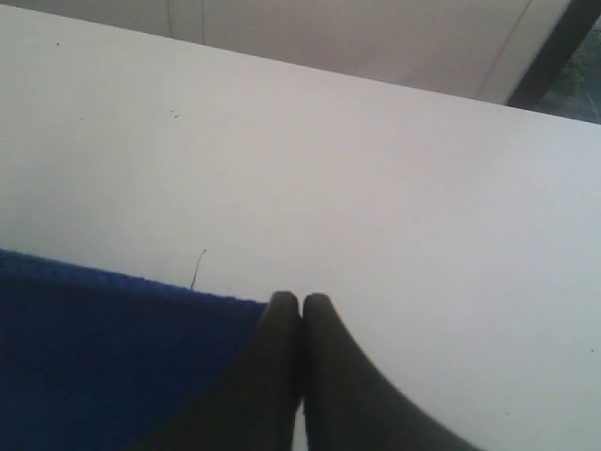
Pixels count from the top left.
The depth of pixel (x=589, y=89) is 1.593 m.
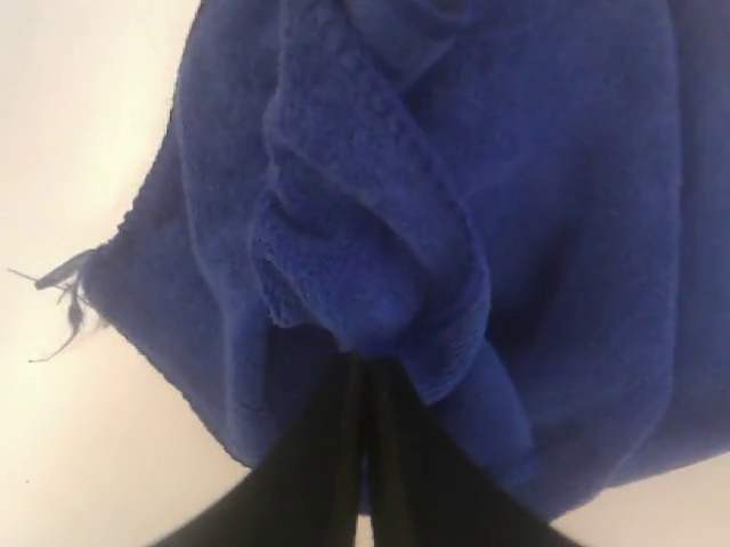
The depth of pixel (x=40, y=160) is 0.191 m.
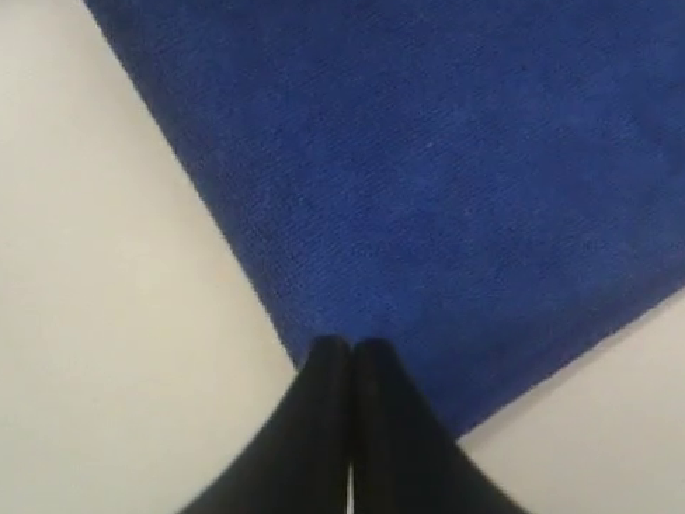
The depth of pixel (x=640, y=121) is 0.169 m.
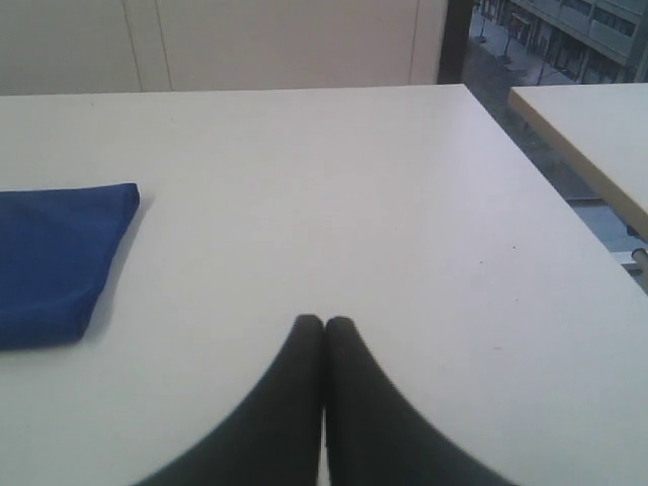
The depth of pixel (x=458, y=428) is 0.282 m.
